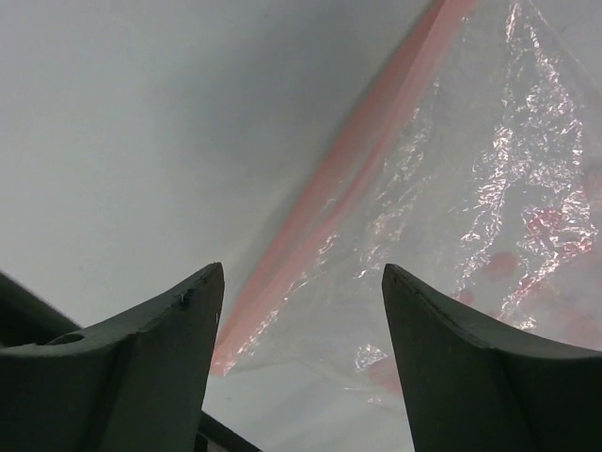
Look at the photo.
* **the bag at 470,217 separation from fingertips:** 13.8 cm.
